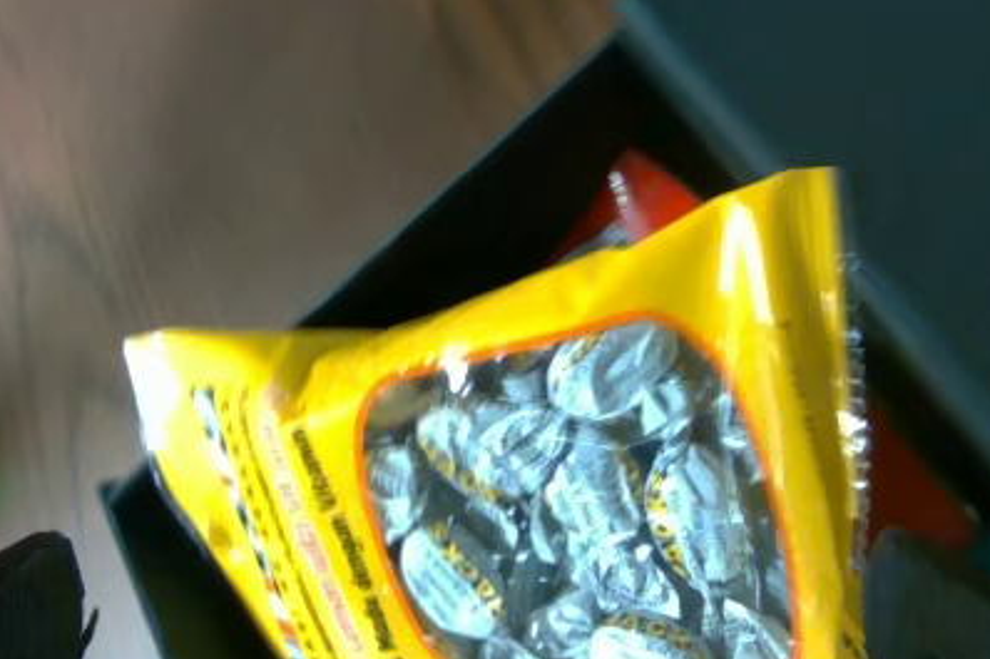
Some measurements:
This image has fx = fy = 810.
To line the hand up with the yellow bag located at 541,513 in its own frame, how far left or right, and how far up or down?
1.5 centimeters to the right / 3.0 centimeters down
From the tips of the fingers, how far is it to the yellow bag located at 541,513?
6.1 centimeters
